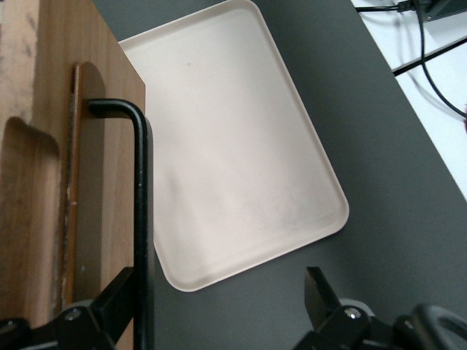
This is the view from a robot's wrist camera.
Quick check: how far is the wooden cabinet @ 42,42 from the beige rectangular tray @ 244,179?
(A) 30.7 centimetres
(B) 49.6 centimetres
A
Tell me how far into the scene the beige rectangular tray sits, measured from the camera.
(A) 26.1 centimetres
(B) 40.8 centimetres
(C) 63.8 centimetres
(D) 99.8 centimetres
B
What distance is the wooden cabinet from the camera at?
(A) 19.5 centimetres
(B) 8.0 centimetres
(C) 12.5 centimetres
C
